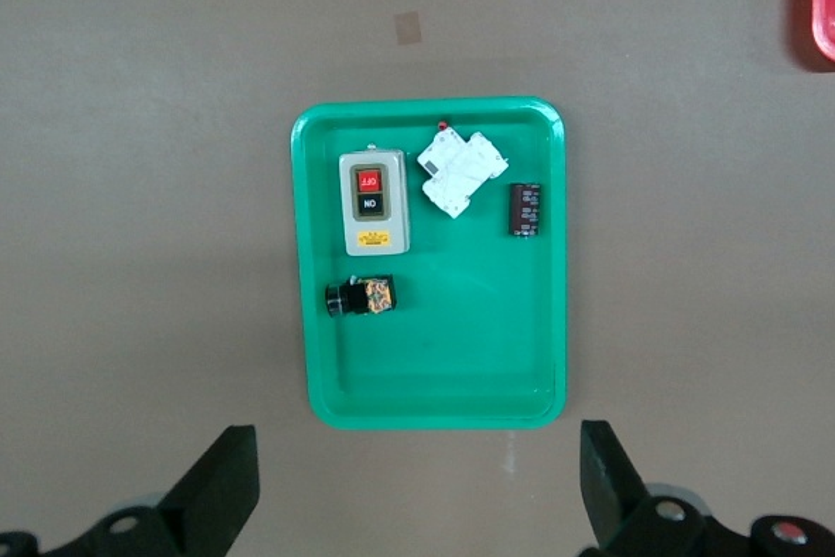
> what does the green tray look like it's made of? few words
Smooth, shiny plastic
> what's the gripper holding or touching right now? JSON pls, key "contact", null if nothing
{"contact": null}
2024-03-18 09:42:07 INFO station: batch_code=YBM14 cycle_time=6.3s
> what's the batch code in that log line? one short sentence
The batch code is YBM14.
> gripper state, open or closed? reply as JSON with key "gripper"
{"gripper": "open"}
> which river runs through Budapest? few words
The Danube
> The green tray located at (424,390) — how far ahead of the fingertips along the approach axis (millimetres)? A rough figure will do.
411
